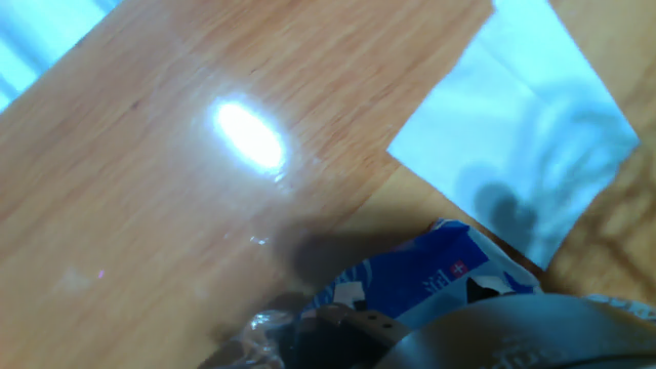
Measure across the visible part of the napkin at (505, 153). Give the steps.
Actual size ≈ 11.6 cm
Endpoints: (463, 209), (581, 54)
Size in the image = √((581 − 463)² + (209 − 54)²) = 195 px
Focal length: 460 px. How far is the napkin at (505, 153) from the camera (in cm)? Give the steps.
Distance from the camera = focal length × actual size ÷ size in the image = 460 × 11.6 ÷ 195 = 27.4 cm
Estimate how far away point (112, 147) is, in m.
0.24
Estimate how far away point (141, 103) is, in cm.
24.2
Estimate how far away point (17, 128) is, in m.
0.23
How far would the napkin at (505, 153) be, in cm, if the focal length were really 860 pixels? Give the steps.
Distance from the camera = focal length × actual size ÷ size in the image = 860 × 11.6 ÷ 195 = 51.2 cm
